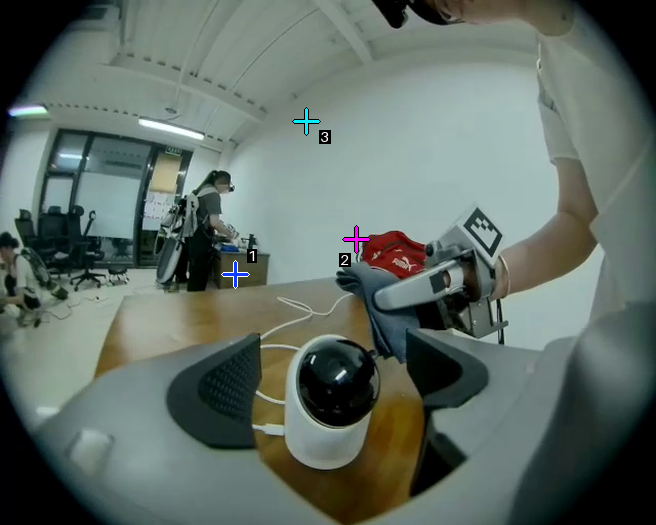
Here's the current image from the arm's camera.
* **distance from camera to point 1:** 4.1 feet
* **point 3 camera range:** 4.2 feet
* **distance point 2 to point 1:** 3.5 feet
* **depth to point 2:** 3.2 feet
